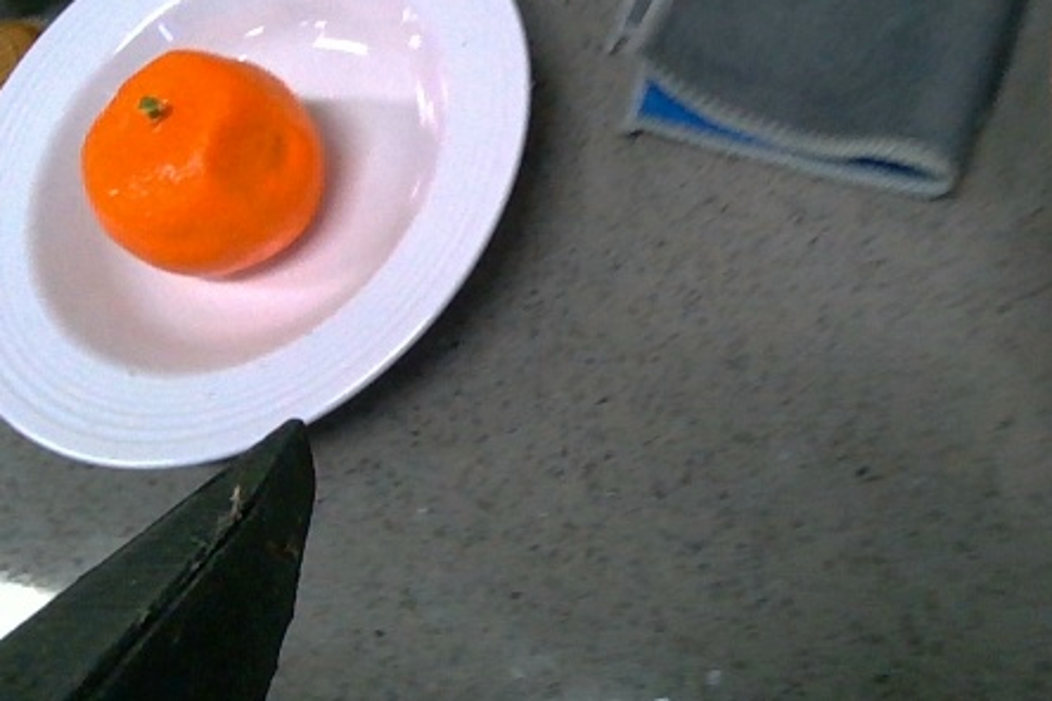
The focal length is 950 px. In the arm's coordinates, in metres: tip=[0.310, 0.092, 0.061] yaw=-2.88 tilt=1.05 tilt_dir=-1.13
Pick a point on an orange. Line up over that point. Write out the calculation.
Orange: pixel (204, 152)
Where the gripper would land: (824, 621)
Error right in the image ~ -0.169 m
Error up in the image ~ 0.130 m
Image right, in the arm's axes = (cos(yaw), sin(yaw)) = (cos(-2.88), sin(-2.88)) = (-0.966, -0.259)
Image up, in the arm's axes = (-sin(yaw), cos(yaw)) = (0.259, -0.966)
Move = error right * image right + error up * image up = -0.169 * (-0.966, -0.259) + 0.130 * (0.259, -0.966) = (0.197, -0.082) m
Target = tip + move = (0.310, 0.092) + (0.197, -0.082) = (0.507, 0.010) m
Length of the move = sqrt(0.197**2 + (-0.082)**2) = 0.213 m
Lined up before the move (within 0.02 m)? 0.213 >= 0.02, so no
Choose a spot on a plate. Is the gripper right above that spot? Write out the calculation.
Plate: pixel (119, 363)
Where the gripper would land: (824, 621)
Error right in the image ~ -0.210 m
Error up in the image ~ 0.076 m
Image right, in the arm's axes = (cos(yaw), sin(yaw)) = (cos(-2.88), sin(-2.88)) = (-0.966, -0.259)
Image up, in the arm's axes = (-sin(yaw), cos(yaw)) = (0.259, -0.966)
Move = error right * image right + error up * image up = -0.210 * (-0.966, -0.259) + 0.076 * (0.259, -0.966) = (0.223, -0.019) m
Target = tip + move = (0.310, 0.092) + (0.223, -0.019) = (0.533, 0.073) m
Length of the move = sqrt(0.223**2 + (-0.019)**2) = 0.224 m
Lined up (within 0.02 m)? 0.224 >= 0.02, so no
